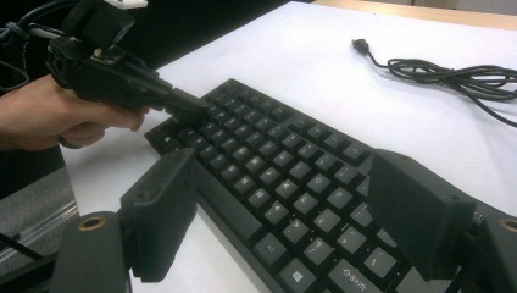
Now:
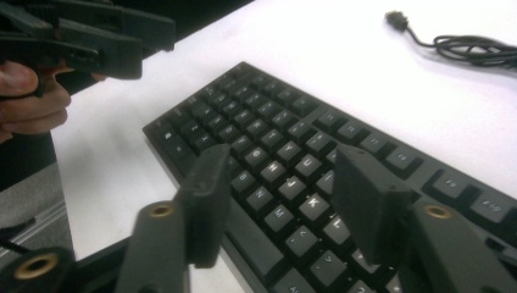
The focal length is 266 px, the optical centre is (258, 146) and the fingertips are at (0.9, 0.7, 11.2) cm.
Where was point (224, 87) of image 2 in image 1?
[216, 99]
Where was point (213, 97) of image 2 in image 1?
[206, 107]
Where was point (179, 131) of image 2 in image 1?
[177, 135]
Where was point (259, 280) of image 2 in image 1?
[242, 243]
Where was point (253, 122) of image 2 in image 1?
[239, 127]
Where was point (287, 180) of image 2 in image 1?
[266, 170]
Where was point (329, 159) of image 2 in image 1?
[300, 153]
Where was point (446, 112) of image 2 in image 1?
[394, 118]
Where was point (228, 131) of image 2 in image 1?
[219, 134]
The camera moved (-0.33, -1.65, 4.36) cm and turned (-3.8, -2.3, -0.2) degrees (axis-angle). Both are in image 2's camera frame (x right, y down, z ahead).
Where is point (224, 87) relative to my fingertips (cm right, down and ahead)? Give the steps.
Match in image 1: (216, 99)
Lens distortion: small
Without the rotation = (216, 99) rotated by (3.8, 2.3, 0.2) degrees = (227, 81)
Disparity in y = 81 - 87 = -6 px, too small to triangulate
Depth ≈ 25.7 cm
Right of the camera = (x - centre x) * depth / focal length = (224 - 258) * 25.7 / 266 = -3.3 cm
Down from the camera = (y - centre y) * depth / focal length = (87 - 146) * 25.7 / 266 = -5.7 cm
From the fingertips = (right, down, depth) - fingertips = (-3.3, -5.7, 25.7) - (0.9, 0.7, 11.2) = (-4.2, -6.4, 14.5) cm
Would the fingertips close on that exact spot? no
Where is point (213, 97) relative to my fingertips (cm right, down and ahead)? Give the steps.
Match in image 1: (206, 107)
Lens distortion: small
Without the rotation = (206, 107) rotated by (3.8, 2.3, 0.2) degrees = (217, 89)
Disparity in y = 89 - 97 = -8 px, too small to triangulate
Depth ≈ 25.1 cm
Right of the camera = (x - centre x) * depth / focal length = (213 - 258) * 25.1 / 266 = -4.2 cm
Down from the camera = (y - centre y) * depth / focal length = (97 - 146) * 25.1 / 266 = -4.6 cm
From the fingertips = (right, down, depth) - fingertips = (-4.2, -4.6, 25.1) - (0.9, 0.7, 11.2) = (-5.1, -5.3, 13.9) cm
Would the fingertips close on that exact spot? no
